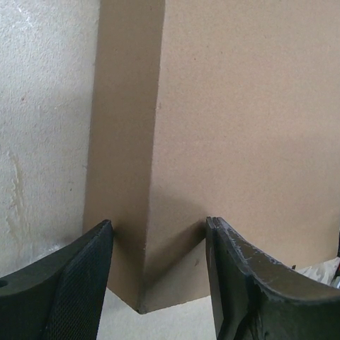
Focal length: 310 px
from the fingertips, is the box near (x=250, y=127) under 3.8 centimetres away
No.
